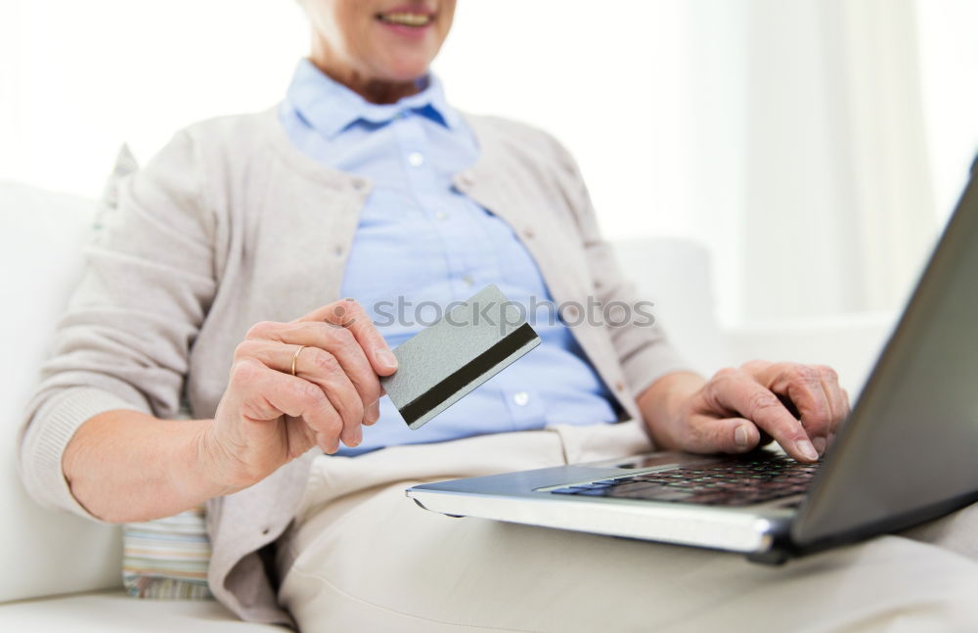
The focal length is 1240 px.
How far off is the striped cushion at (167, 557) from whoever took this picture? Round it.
37 in
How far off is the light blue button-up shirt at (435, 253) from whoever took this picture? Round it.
39 in
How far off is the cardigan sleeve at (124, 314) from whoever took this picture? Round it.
36 in
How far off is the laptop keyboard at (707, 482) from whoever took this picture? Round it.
28 in
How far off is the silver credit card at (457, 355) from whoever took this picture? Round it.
29 in
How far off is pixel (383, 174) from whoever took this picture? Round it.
41 in
